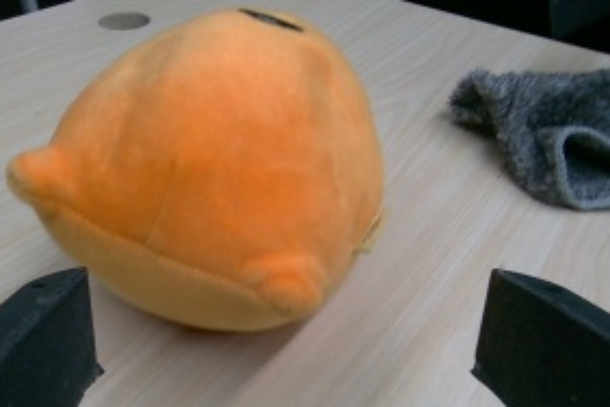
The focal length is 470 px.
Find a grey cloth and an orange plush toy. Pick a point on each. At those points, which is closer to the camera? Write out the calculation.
Grey cloth: pixel (582, 148), depth ≈ 27.0 cm
Orange plush toy: pixel (202, 180), depth ≈ 13.5 cm
Comparison: 13.5 < 27.0
Closer to the camera: orange plush toy
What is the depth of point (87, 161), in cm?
14.3
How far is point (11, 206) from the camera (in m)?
0.254
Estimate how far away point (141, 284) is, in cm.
15.3
